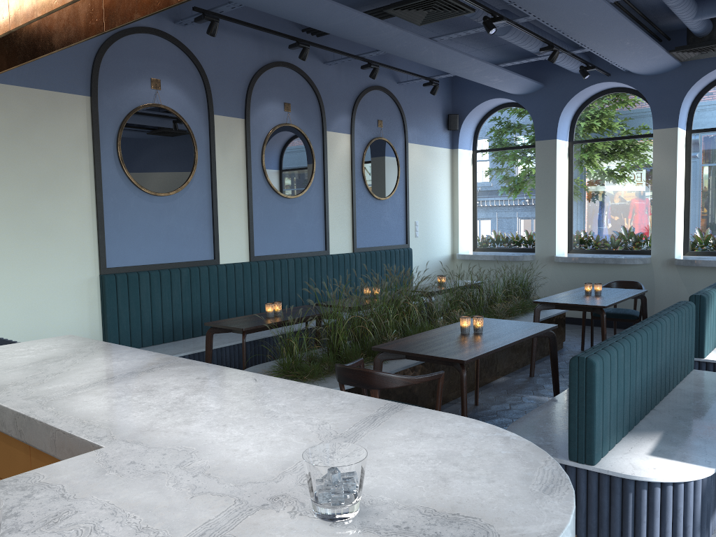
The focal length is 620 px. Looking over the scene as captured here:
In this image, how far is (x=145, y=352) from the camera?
2.38 m

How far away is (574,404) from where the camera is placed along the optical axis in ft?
9.35

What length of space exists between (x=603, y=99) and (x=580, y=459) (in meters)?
7.42

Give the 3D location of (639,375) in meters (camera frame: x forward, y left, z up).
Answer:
(3.34, -1.52, -0.58)

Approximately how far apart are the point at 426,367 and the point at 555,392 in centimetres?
101

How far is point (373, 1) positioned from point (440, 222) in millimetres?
4015

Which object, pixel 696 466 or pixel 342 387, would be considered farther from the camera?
pixel 342 387

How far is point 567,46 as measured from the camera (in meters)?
7.87

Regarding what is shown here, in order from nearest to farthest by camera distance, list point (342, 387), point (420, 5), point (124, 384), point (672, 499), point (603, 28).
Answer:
point (124, 384) → point (672, 499) → point (342, 387) → point (420, 5) → point (603, 28)

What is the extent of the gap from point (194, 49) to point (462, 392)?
440 cm

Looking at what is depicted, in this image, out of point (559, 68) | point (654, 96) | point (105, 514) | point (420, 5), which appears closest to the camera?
point (105, 514)

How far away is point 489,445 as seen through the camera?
1.34 meters

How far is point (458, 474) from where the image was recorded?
1196mm

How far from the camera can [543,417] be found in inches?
138

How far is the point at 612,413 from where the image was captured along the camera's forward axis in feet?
9.79

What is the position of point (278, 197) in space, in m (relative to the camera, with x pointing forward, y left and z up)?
(7.06, 0.90, 0.81)

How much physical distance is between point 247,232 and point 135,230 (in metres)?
1.35

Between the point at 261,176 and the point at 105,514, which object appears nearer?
the point at 105,514

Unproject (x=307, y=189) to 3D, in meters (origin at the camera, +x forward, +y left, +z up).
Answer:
(7.39, 0.60, 0.95)

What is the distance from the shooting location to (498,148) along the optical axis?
1004cm

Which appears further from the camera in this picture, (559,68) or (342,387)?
(559,68)

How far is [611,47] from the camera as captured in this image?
22.0 ft

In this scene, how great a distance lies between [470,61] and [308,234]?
9.25 ft
